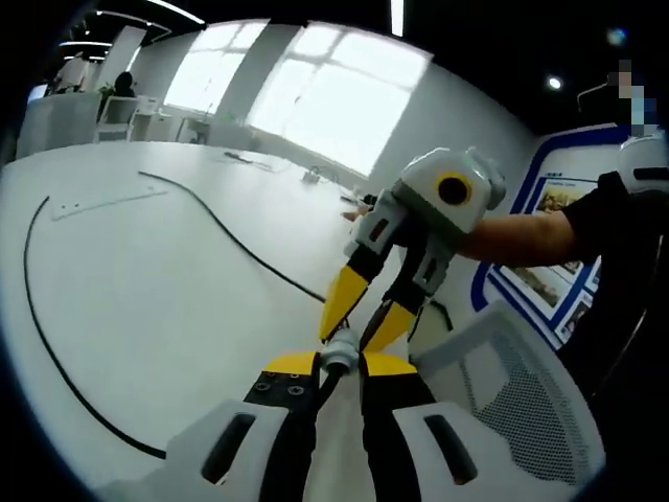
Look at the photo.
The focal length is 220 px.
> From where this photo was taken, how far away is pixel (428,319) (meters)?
2.121 metres
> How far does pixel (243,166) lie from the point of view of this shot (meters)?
0.916 metres
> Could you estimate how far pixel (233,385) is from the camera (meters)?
0.155 metres
